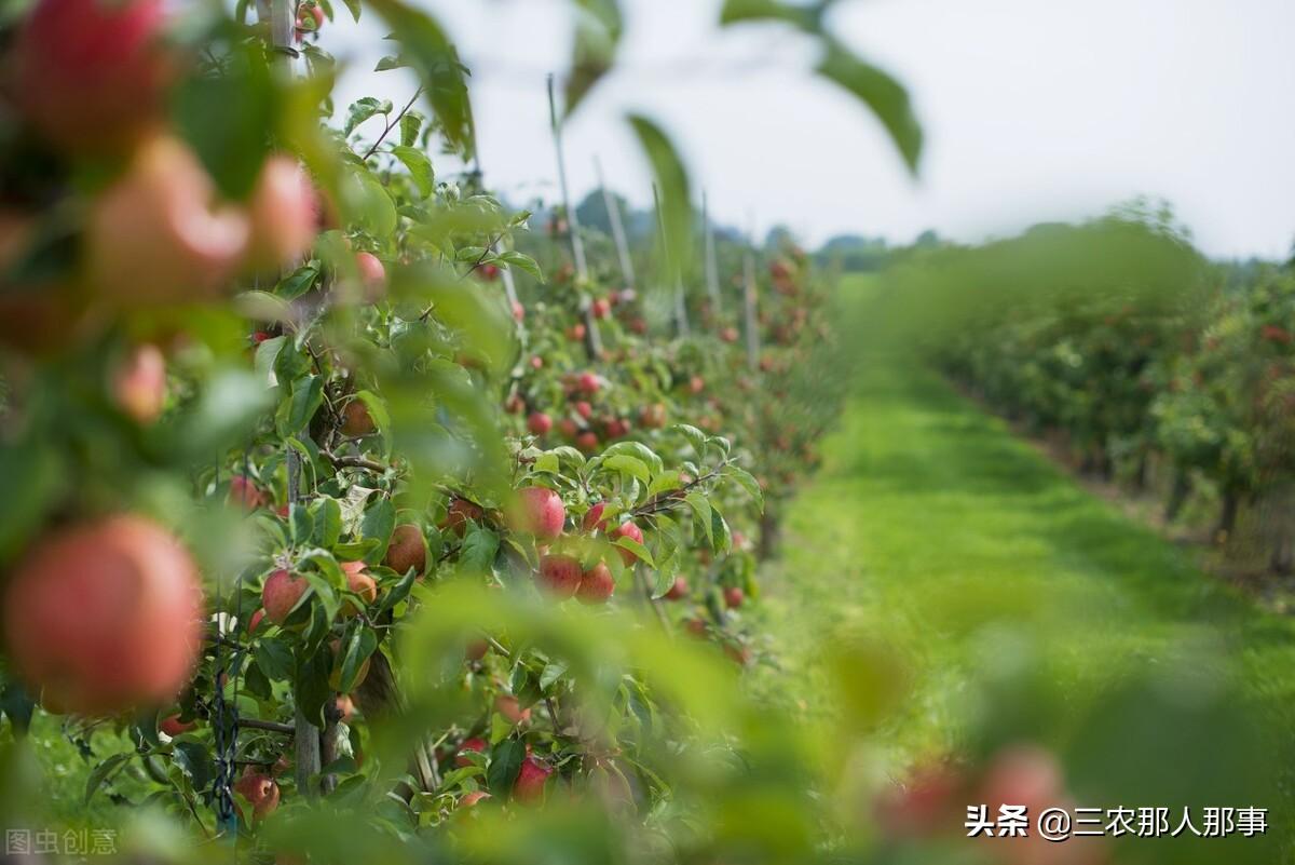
Report the depth value at the green leaf located at <668, 196>. A rough figure will do.

Roughly 84 centimeters.

Of the two, the surface at <887, 103> and the surface at <1160, 717>, which one is farther back?

The surface at <887, 103>.

How far off is the ripe red fruit located at <163, 232> from whoever took this picture? A rough figure will do.

Roughly 71 centimeters.

distance the surface at <887, 103> and the ripe red fruit located at <163, 232>
A rough figure will do.

Roughly 35 centimeters.

Work out how far the surface at <46, 392> is from the camera's viewpoint. A rough figure will do.

Roughly 72 centimeters.

What is the depth value of the surface at <33, 619>? A rough figure will do.

Roughly 73 centimeters.

